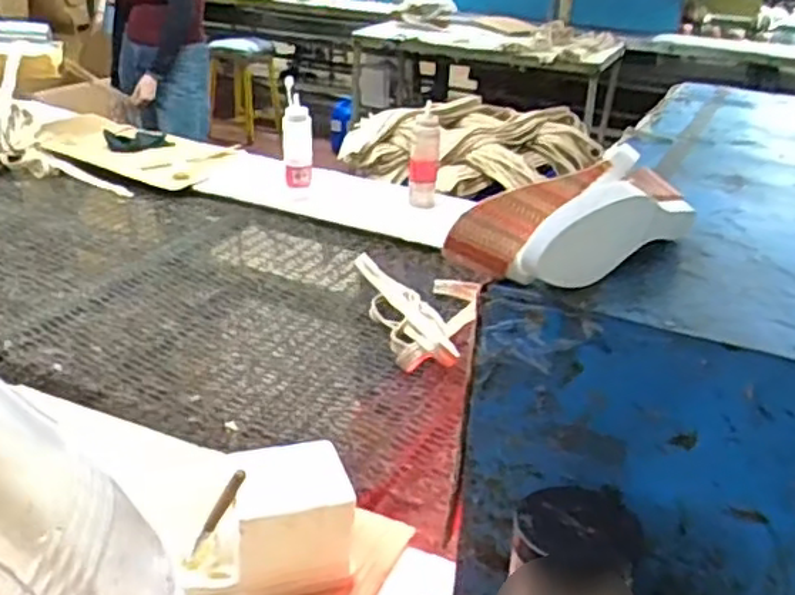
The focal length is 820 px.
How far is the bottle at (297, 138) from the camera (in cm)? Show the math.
Edge pixels: (290, 75), (293, 188)
True size parallel to the image plane: about 23.3 cm
Size in pixels = sqrt((293 - 290)^2 + (188 - 75)^2) = 113 px
Depth = focal length * true size / size in pixels = 820 * 23.3 / 113 = 169.1 cm
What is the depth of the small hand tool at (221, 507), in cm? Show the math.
Edge pixels: (243, 470), (192, 556)
True size parallel to the image plane: about 9.4 cm
Size in pixels = sqrt((243 - 192)^2 + (556 - 470)^2) = 100 px
Depth = focal length * true size / size in pixels = 820 * 9.4 / 100 = 77.1 cm
